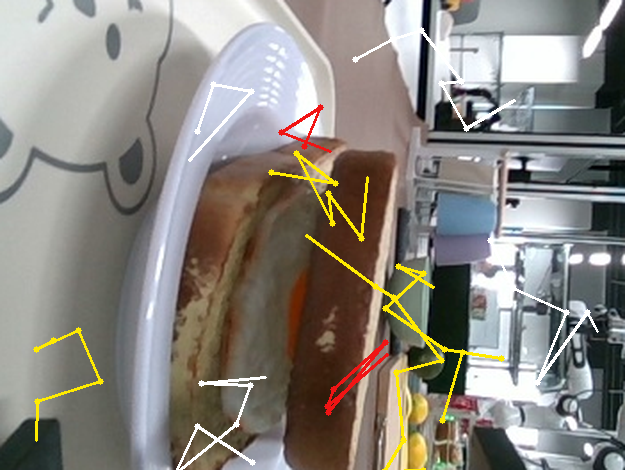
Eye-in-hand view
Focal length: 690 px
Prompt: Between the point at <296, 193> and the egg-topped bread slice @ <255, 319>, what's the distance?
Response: ~43 millimeters.

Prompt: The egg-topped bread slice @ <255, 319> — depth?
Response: ~203 millimeters.

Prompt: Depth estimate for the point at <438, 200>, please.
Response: ~1272 millimeters.

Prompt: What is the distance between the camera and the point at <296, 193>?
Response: ~219 millimeters.

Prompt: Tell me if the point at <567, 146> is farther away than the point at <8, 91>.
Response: Yes.

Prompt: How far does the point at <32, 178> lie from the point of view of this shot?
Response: ~170 millimeters.

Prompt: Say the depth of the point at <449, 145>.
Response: ~1312 millimeters.

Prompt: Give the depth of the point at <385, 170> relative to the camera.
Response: ~220 millimeters.

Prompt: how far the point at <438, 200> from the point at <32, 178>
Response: ~1144 millimeters.

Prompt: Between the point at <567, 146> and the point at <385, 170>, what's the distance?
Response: ~1267 millimeters.

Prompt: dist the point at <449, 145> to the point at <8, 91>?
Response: ~1208 millimeters.

